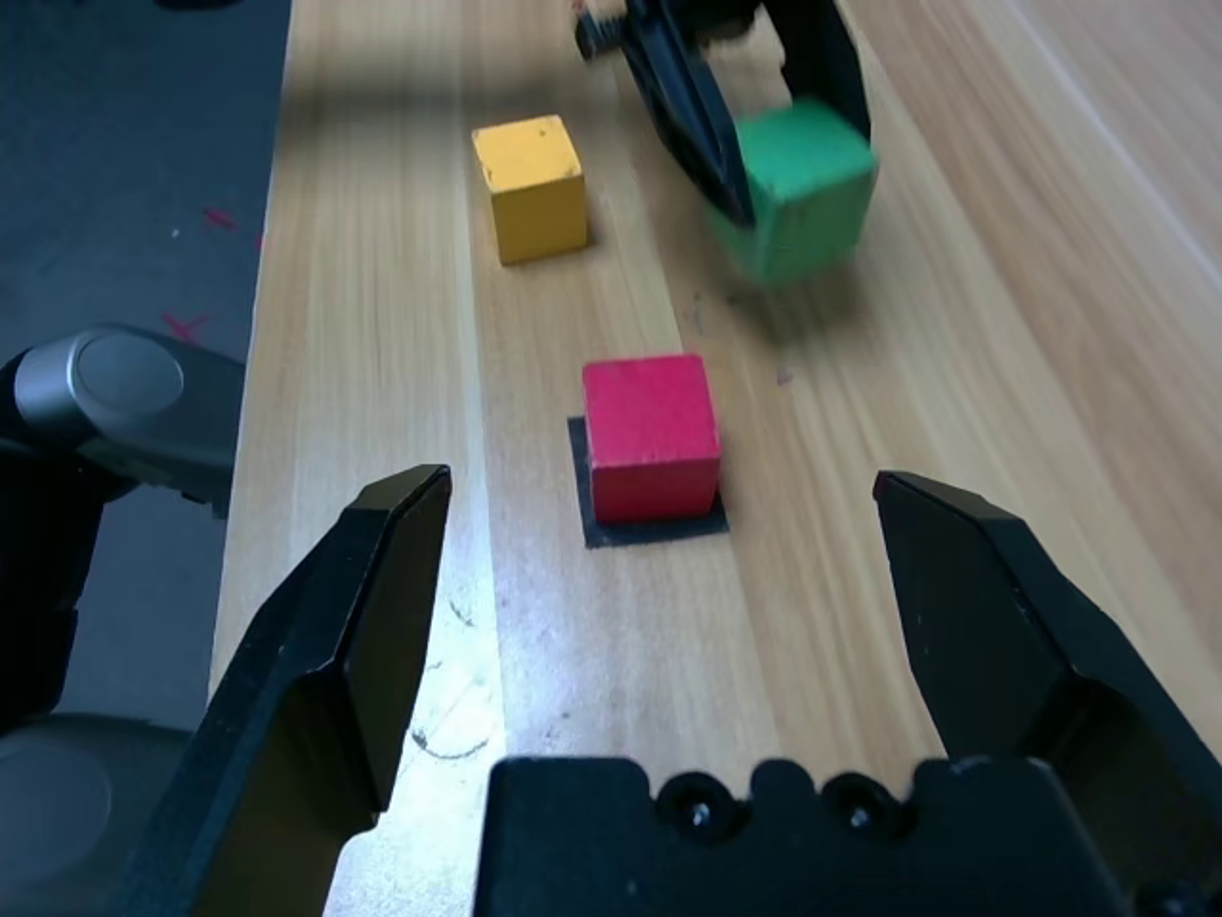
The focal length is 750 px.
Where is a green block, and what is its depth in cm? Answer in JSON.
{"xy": [812, 170], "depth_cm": 24.7}
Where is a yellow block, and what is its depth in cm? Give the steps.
Pixel: (527, 157)
Opposite edges: (520, 124), (549, 252)
Apparent span = √((549 - 520)² + (252 - 124)²) = 131 px
Actual span ≈ 5.4 cm
Depth = focal length × actual span / apparent span = 750 × 5.4 / 131 = 30.9 cm
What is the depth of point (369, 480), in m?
0.269
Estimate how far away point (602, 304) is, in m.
0.311
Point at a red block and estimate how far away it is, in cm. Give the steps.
Pixel: (652, 425)
Opposite edges: (646, 360), (659, 518)
Apparent span = √((659 - 646)² + (518 - 360)²) = 159 px
Actual span ≈ 5.4 cm
Depth = focal length × actual span / apparent span = 750 × 5.4 / 159 = 25.5 cm
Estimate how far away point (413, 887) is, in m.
0.206
